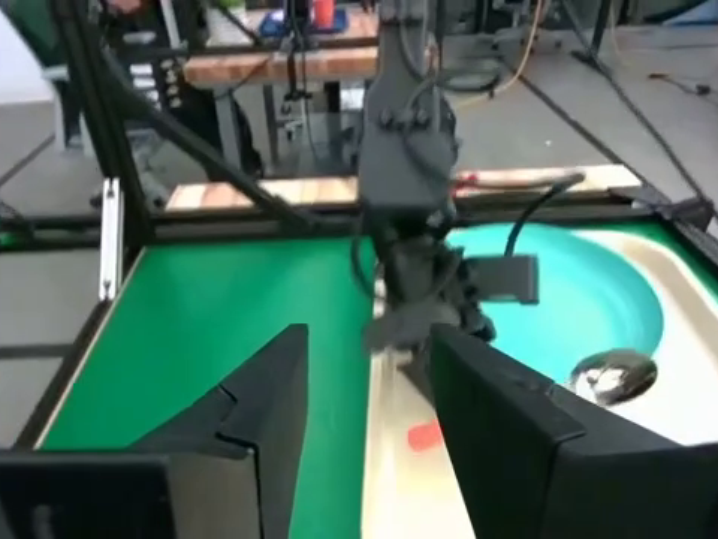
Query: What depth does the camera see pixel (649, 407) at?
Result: 43.4 centimetres.
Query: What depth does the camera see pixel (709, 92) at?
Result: 339.0 centimetres.
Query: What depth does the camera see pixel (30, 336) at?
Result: 165.9 centimetres.
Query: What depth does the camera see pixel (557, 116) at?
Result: 311.5 centimetres.
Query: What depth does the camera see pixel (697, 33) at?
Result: 461.3 centimetres.
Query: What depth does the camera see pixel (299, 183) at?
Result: 79.8 centimetres.
